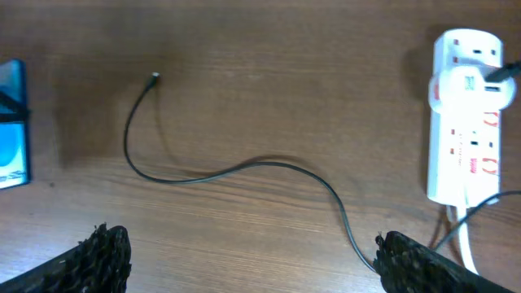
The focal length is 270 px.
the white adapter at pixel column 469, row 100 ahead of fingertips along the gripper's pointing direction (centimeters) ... 19.8
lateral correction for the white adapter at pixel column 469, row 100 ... right
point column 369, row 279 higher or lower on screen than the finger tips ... lower
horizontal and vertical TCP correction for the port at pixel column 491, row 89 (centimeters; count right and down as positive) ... (+23.8, -1.3)
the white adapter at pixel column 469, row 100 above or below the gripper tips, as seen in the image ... above
